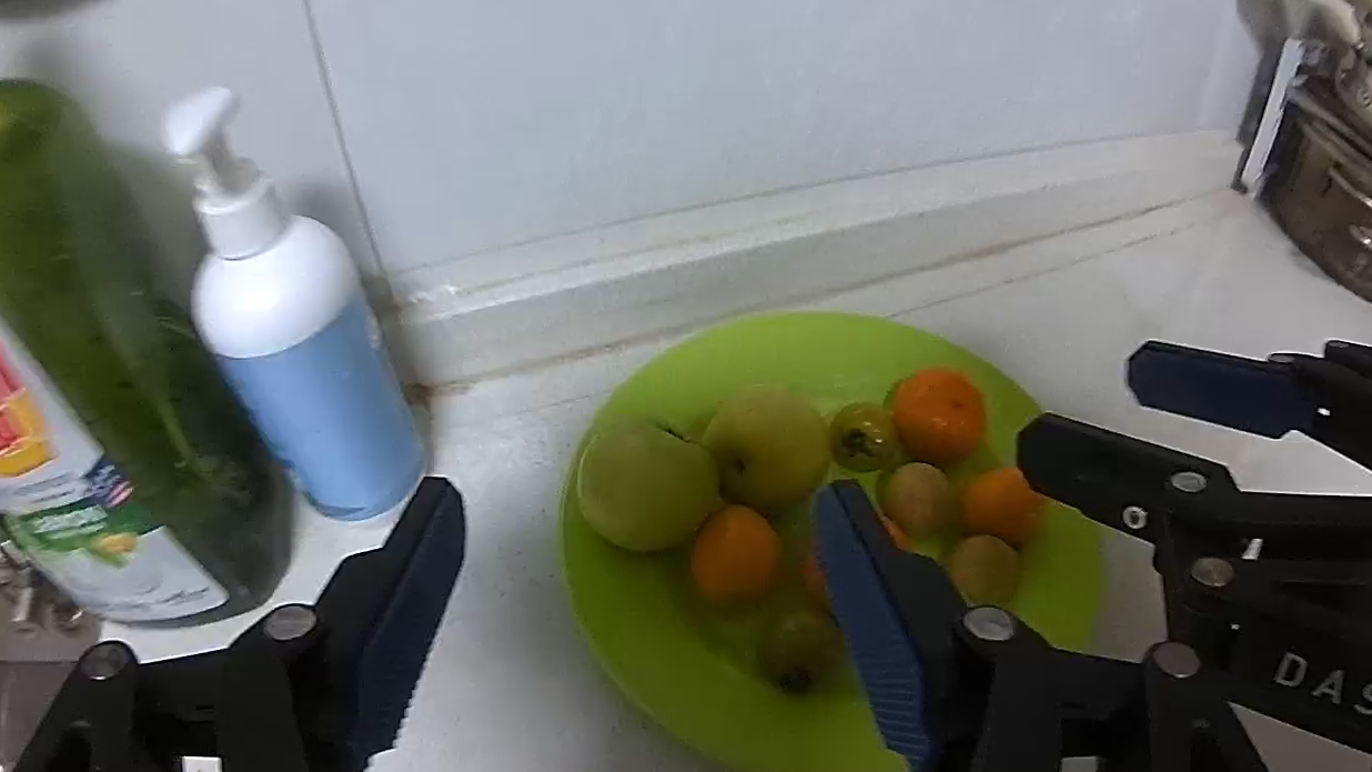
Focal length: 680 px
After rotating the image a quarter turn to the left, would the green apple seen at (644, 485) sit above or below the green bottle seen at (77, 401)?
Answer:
above
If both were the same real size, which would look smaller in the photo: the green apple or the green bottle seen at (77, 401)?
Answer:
the green apple
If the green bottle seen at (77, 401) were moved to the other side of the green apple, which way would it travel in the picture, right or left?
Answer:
right
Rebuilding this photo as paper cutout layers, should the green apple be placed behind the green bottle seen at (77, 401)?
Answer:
yes
